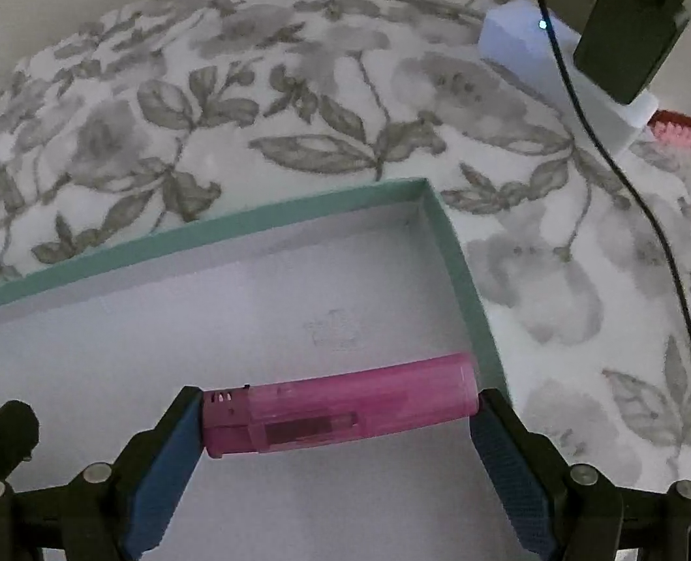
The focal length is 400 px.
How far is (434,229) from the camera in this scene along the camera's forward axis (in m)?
0.151

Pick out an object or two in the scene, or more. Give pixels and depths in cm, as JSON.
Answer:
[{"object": "pink lighter", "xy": [338, 413], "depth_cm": 10.5}]

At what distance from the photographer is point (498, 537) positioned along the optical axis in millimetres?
120

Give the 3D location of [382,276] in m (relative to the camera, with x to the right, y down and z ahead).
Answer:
(0.015, -0.002, 0.161)

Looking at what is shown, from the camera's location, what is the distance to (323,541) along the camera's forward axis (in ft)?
0.406

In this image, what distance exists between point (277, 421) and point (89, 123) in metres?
0.228

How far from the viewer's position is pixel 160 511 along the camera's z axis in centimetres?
6.8

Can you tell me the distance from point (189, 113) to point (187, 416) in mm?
179

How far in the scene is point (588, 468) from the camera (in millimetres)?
68

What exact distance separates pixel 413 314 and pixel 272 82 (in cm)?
15.4

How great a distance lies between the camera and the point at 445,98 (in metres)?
0.201

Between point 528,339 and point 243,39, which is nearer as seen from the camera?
point 528,339

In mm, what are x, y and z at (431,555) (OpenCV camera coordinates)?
(32, 100, 119)

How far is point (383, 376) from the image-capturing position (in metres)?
0.111

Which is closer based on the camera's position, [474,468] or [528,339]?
[474,468]

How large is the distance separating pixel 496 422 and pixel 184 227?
0.124 meters

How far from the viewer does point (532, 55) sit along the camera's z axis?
18.8cm

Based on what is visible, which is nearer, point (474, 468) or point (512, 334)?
point (474, 468)
